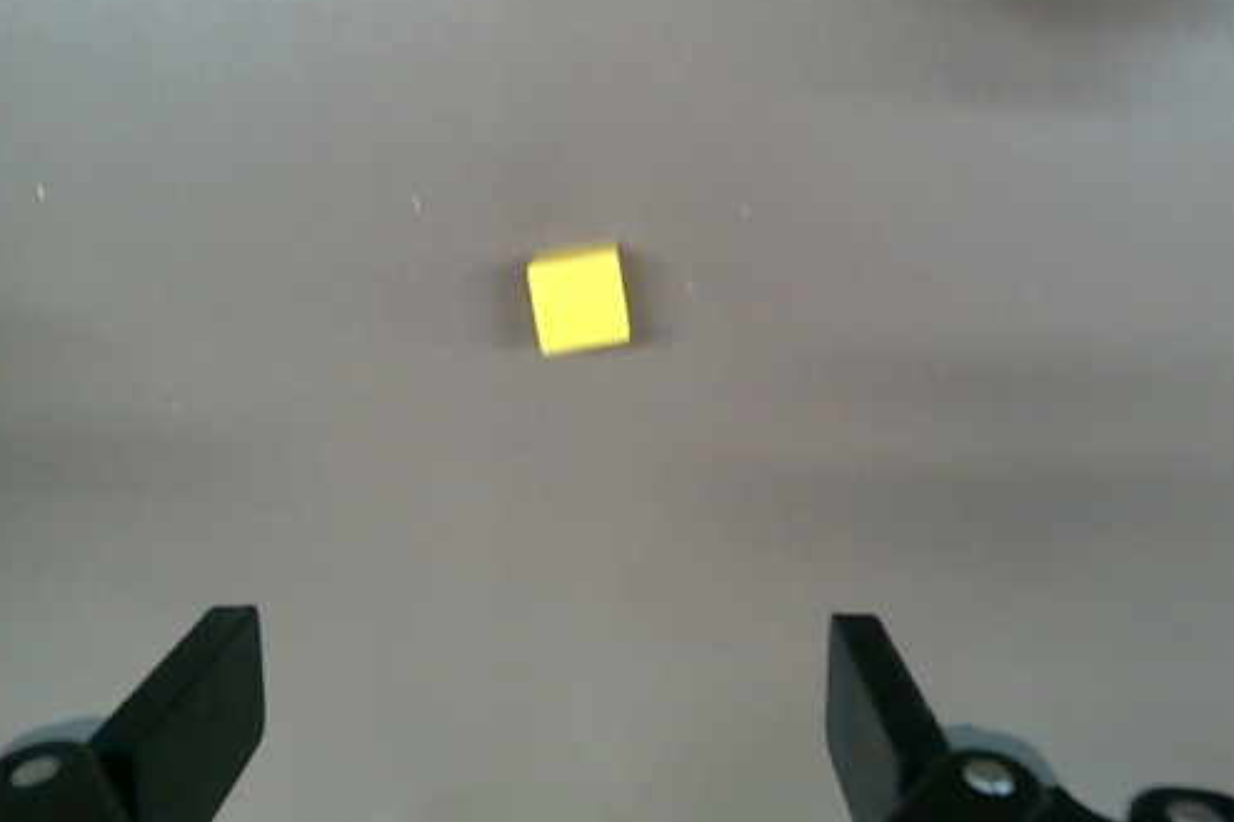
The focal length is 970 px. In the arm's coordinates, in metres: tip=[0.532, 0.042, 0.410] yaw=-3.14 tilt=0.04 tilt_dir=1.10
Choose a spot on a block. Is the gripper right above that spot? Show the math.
Block: pixel (575, 301)
Going straight down, the gripper lands at: (602, 297)
Error right in the picture ≈ -0.015 m
Error up in the picture ≈ -0.002 m
Picture right, in the arm's axes = (cos(yaw), sin(yaw)) = (cos(-3.14), sin(-3.14)) = (-1.000, -0.002)
Picture up, in the arm's axes = (-sin(yaw), cos(yaw)) = (0.002, -1.000)
Move = error right × picture right + error up × picture up = -0.015 × (-1.000, -0.002) + (-0.002) × (0.002, -1.000) = (0.015, 0.002) m
New position = tip + move = (0.532, 0.042) + (0.015, 0.002) = (0.547, 0.044) m
Distance to move = √(0.015² + 0.002²) = 0.015 m
Lined up (within 0.02 m)? 0.015 < 0.02, so yes
